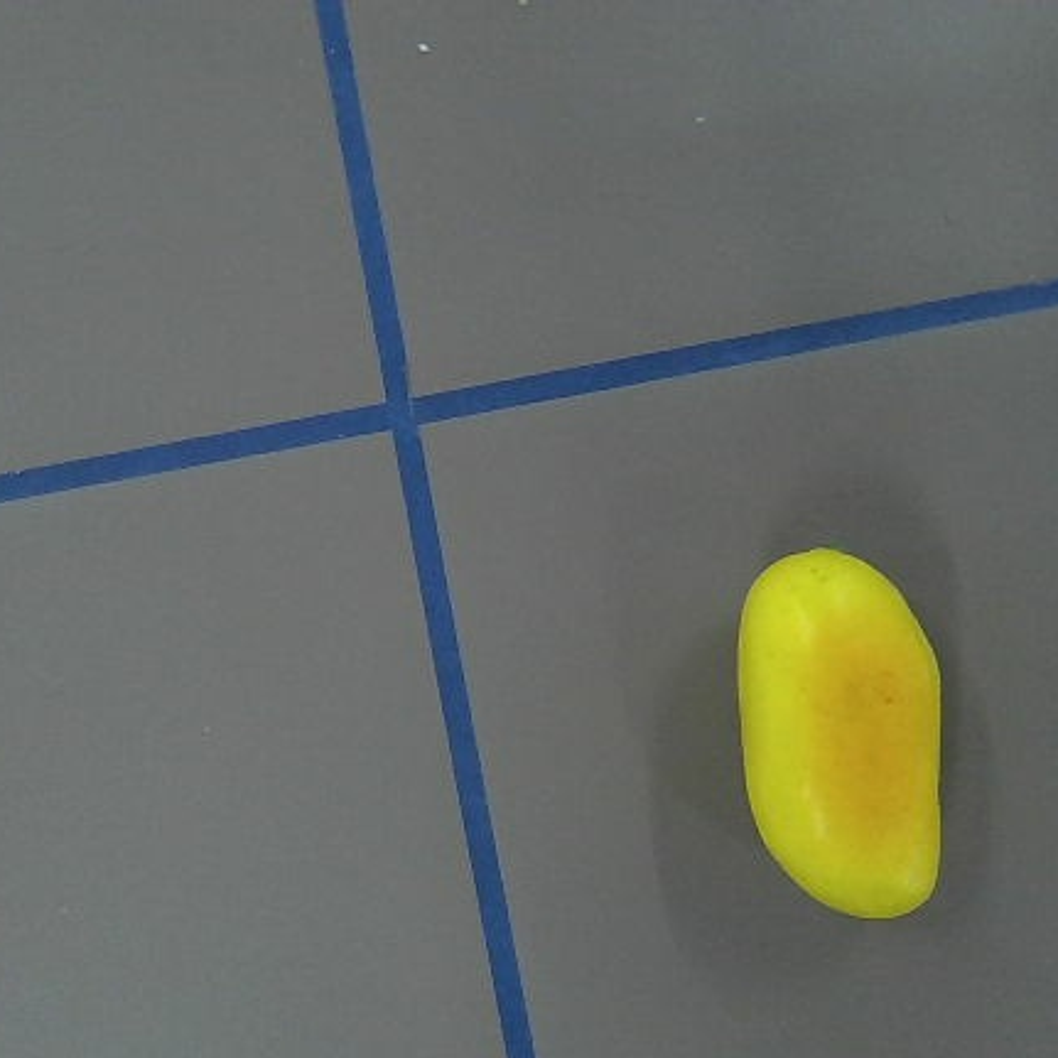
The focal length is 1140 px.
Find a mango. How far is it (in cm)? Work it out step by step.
Position in the image: (838, 668)
Opposite edges: (839, 553), (839, 911)
Size in pixels = 911 - 553 = 358 px
Real size ~ 12.1 cm
Distance = focal length * real size / size in pixels = 1140 * 12.1 / 358 = 38.5 cm
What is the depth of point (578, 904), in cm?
41.4
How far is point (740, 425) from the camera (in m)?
0.414
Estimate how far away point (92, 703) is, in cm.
41.3
